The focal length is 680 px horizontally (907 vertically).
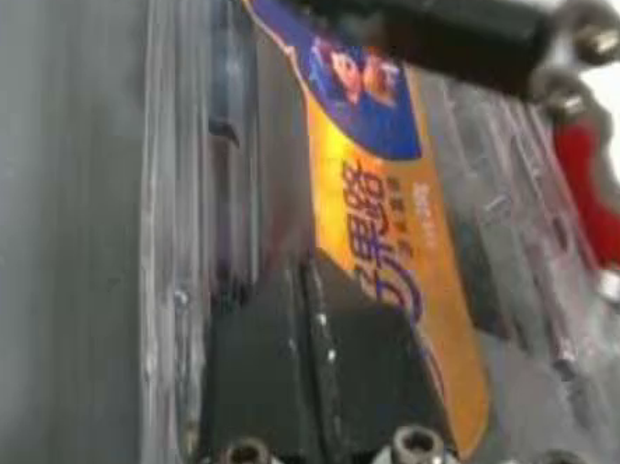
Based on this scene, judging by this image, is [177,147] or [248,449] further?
[177,147]

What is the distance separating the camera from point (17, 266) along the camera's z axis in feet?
0.414

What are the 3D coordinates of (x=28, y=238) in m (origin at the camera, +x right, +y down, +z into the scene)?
(-0.056, 0.001, 0.130)

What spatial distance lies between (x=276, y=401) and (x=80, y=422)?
42 mm

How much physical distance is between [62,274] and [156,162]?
1.18 inches

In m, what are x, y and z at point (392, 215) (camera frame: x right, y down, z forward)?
(0.019, -0.003, 0.162)

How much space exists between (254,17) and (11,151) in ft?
0.204

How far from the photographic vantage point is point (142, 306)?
136 mm

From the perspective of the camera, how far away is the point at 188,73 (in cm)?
15.8

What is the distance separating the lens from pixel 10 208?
0.131m

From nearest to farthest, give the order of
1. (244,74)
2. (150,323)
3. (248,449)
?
(248,449), (150,323), (244,74)

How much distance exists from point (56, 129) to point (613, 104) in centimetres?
10.8

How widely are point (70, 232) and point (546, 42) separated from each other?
93 mm

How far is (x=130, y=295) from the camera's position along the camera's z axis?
14.0 centimetres

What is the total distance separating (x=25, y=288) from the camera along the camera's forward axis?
0.410 ft

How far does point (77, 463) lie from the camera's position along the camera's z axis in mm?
117

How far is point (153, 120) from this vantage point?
155 mm

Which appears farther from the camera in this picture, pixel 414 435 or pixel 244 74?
pixel 244 74

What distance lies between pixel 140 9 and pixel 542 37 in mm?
117

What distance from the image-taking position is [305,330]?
0.117 m

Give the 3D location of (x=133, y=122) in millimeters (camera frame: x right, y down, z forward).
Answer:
(-43, -20, 161)

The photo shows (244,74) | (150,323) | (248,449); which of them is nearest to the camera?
(248,449)

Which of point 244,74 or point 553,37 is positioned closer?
point 553,37
